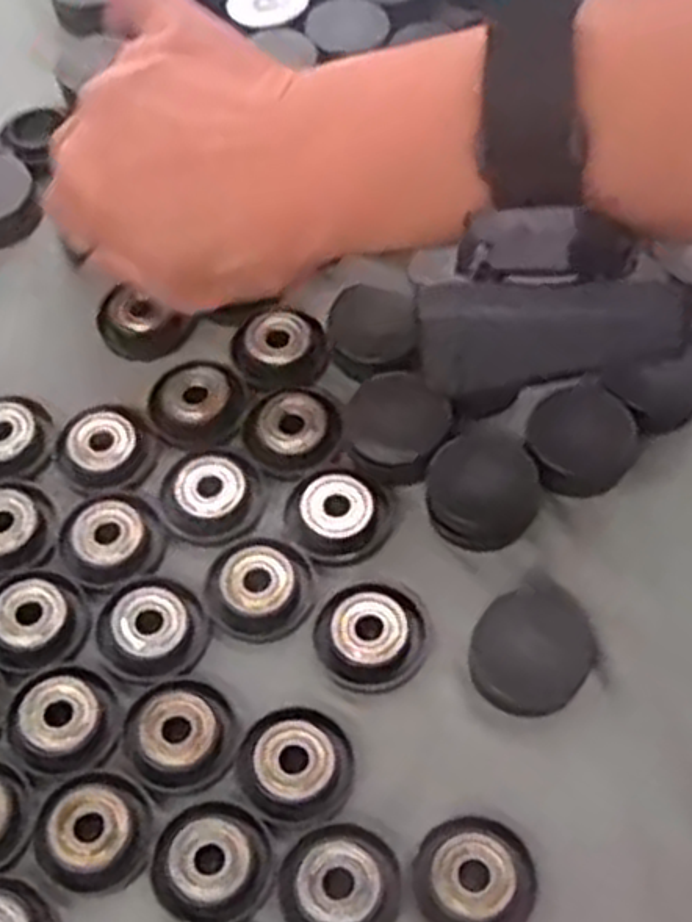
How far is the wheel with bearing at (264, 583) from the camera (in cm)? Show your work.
Edge pixels: (205, 589), (310, 589)
Real size ≈ 3.1 cm
Size in pixels = 310 - 205 = 105 px
Focal length ≈ 1120 px
Depth = focal length × real size / size in pixels = 1120 × 3.1 / 105 = 33.1 cm
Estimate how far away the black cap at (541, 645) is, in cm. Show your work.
Edge pixels: (574, 597), (486, 700)
Real size ≈ 3.8 cm
Size in pixels = √((574 - 486)² + (700 - 597)²) = 135 px
Depth = focal length × real size / size in pixels = 1120 × 3.8 / 135 = 31.5 cm
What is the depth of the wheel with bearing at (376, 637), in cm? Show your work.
Edge pixels: (314, 637), (425, 637)
Real size ≈ 3.2 cm
Size in pixels = 425 - 314 = 111 px
Depth = focal length × real size / size in pixels = 1120 × 3.2 / 111 = 32.3 cm
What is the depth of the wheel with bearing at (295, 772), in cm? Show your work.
Edge pixels: (236, 765), (353, 765)
Real size ≈ 3.2 cm
Size in pixels = 353 - 236 = 117 px
Depth = focal length × real size / size in pixels = 1120 × 3.2 / 117 = 30.6 cm
